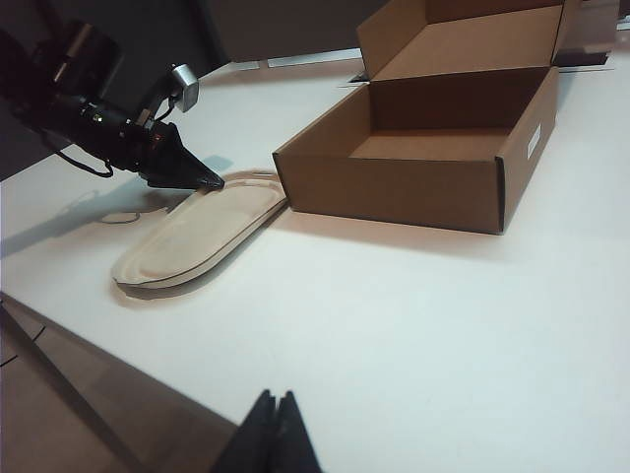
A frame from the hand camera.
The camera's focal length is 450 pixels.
From the wrist camera, does the box at (436, 143) show up left or right of the gripper? Answer: The answer is right.
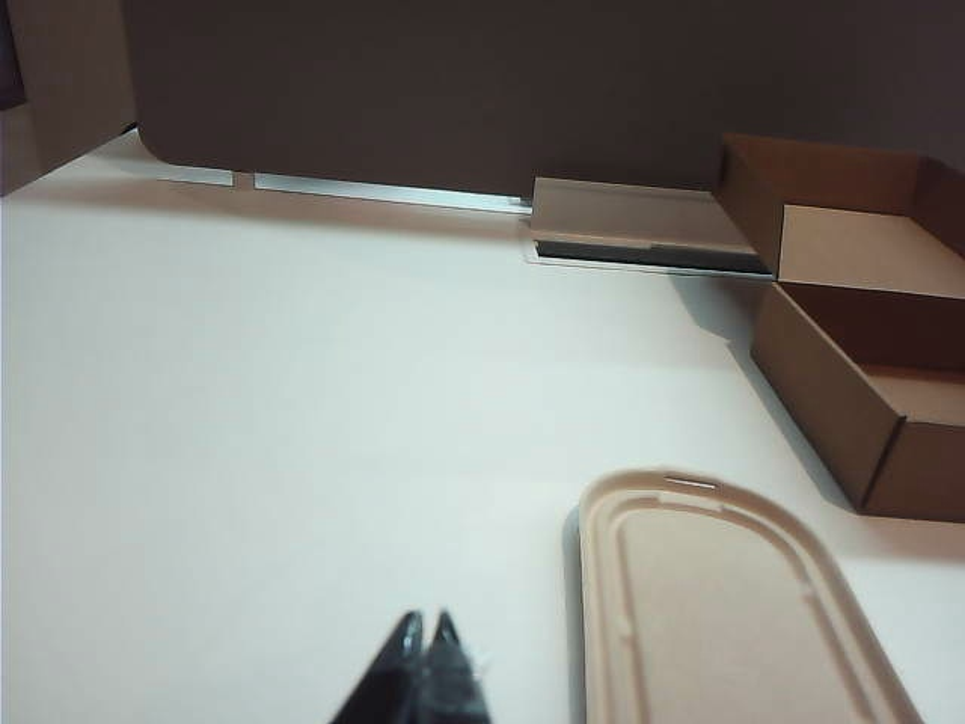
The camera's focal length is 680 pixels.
From the wrist camera, does the lid at (721, 617) show up left or right of the gripper? Answer: The answer is right.
